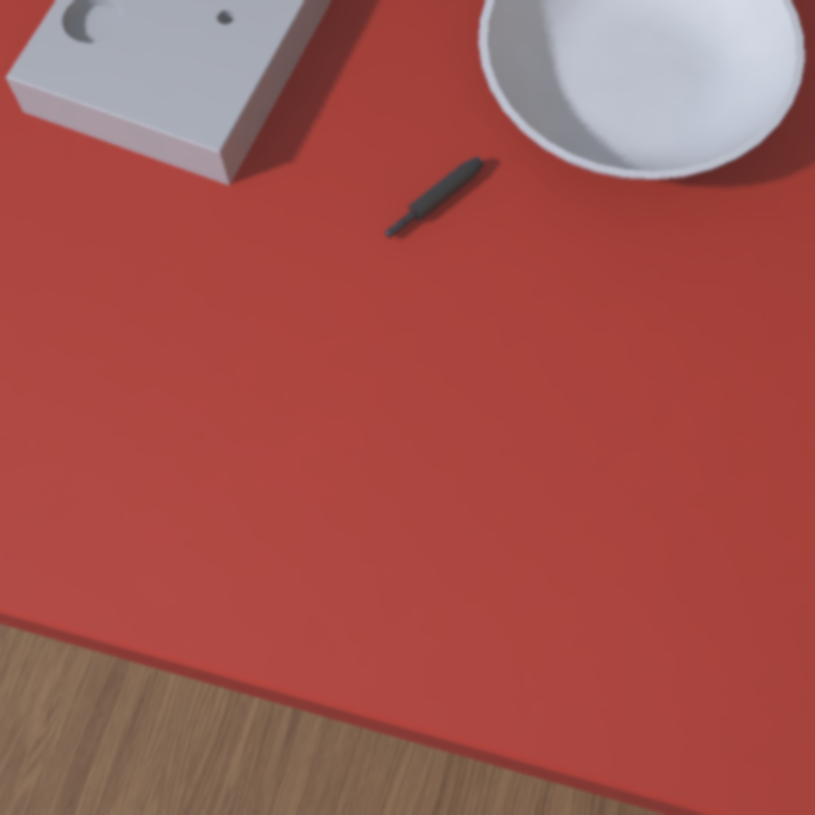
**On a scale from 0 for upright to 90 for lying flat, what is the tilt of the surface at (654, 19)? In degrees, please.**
around 88°

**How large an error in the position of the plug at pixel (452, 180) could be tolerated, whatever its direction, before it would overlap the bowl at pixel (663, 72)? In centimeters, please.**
around 2.0 cm

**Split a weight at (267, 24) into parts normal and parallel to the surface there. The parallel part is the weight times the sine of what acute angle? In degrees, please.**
around 0°

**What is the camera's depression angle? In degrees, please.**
around 67°

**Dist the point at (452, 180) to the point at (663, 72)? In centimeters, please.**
around 9.9 cm

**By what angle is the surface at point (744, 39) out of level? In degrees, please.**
around 37°

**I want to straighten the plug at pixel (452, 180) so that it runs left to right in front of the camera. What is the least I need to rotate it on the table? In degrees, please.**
around 42°

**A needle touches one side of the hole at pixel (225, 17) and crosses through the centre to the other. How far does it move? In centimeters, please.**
around 0.7 cm

